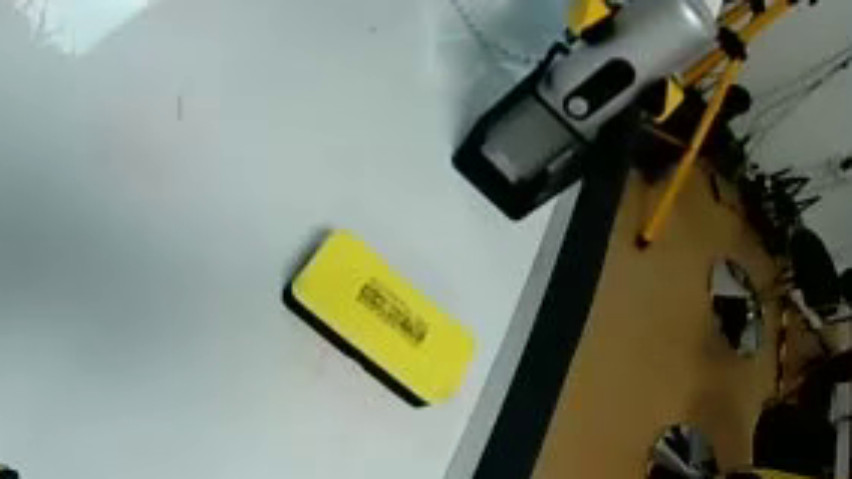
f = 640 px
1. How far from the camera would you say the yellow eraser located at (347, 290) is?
346mm
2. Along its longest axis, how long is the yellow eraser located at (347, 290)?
112mm
